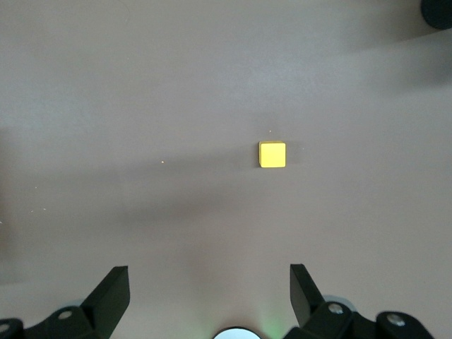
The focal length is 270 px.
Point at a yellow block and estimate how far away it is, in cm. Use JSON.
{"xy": [272, 151], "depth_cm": 54.8}
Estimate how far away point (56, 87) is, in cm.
58.5
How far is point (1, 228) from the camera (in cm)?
66.2
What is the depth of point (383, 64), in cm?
55.0
